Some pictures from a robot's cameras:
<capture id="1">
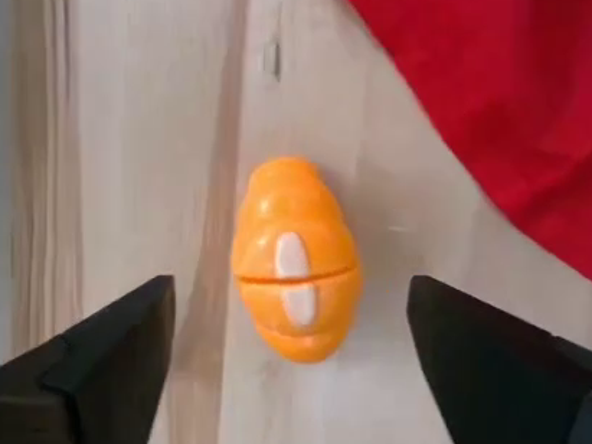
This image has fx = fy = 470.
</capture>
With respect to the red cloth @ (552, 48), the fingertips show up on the left side of the frame.
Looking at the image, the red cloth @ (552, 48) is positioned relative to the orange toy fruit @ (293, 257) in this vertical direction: up.
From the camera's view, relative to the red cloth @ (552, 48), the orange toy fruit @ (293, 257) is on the left.
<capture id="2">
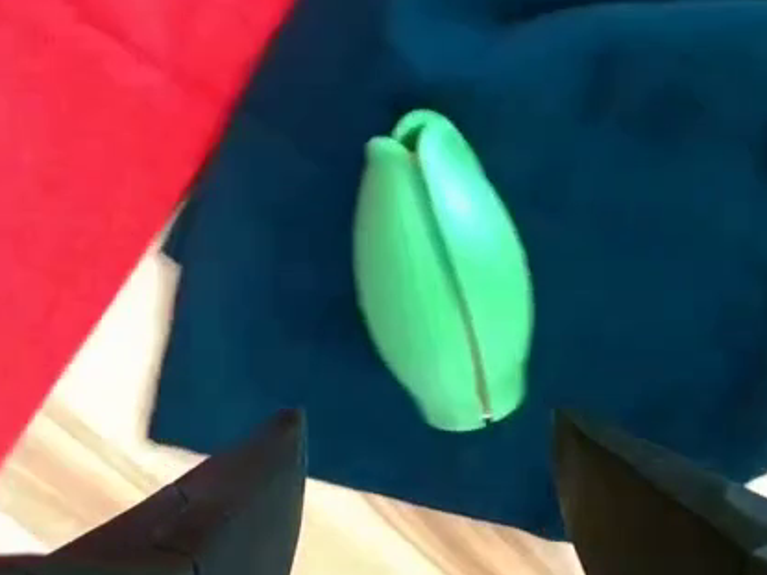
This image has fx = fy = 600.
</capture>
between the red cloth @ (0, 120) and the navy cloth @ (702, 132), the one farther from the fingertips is the red cloth.
